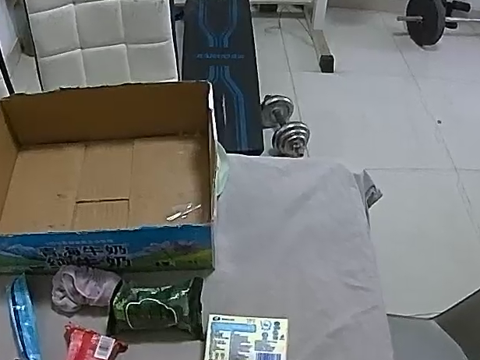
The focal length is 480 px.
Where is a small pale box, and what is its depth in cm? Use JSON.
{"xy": [246, 348], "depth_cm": 40.1}
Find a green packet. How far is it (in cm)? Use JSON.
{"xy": [156, 306], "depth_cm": 41.4}
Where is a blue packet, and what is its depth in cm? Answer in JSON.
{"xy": [25, 319], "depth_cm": 41.9}
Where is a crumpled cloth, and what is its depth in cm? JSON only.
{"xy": [84, 283], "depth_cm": 44.0}
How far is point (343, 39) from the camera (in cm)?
218.4
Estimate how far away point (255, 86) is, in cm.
170.2
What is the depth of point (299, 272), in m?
0.464
